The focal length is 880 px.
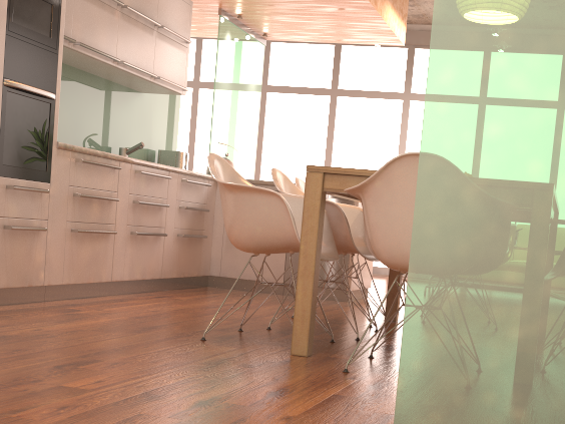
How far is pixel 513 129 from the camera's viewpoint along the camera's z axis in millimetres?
2109

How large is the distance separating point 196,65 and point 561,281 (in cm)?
1134

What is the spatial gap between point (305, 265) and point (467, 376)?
1693 millimetres

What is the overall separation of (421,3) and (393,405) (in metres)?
8.87

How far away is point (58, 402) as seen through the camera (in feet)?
8.14

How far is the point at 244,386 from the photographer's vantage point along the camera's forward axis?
2.94 meters

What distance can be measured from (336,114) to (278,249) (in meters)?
8.50

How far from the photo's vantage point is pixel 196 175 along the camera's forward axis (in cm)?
691

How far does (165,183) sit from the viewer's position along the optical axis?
21.1ft

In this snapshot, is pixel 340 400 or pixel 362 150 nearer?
pixel 340 400

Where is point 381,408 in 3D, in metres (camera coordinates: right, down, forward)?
(0.31, 0.62, 2.73)

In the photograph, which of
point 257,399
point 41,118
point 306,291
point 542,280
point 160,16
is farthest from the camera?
point 160,16

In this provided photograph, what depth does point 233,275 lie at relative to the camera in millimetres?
7237

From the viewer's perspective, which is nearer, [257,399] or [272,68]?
[257,399]

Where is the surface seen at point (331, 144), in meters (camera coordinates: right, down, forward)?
(0.68, -0.92, 12.35)

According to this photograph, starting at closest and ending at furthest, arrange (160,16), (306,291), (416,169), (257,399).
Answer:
(257,399) → (416,169) → (306,291) → (160,16)

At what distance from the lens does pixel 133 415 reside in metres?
2.38

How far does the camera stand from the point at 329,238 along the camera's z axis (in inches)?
172

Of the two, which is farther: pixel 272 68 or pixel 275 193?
pixel 272 68

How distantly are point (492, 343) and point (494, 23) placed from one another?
766 mm

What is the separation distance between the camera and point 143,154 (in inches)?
300

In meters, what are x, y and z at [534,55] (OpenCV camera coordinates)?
(0.60, -0.37, 2.10)

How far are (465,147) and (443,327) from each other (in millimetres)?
440
